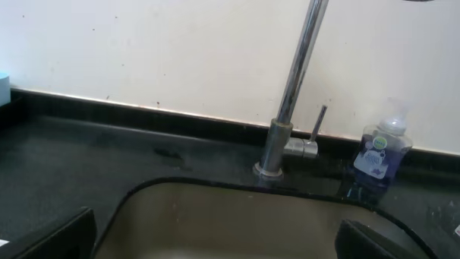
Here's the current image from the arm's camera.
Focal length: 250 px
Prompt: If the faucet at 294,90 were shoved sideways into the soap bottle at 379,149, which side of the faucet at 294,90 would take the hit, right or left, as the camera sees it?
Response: right

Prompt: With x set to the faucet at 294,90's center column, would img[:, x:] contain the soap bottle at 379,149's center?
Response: yes

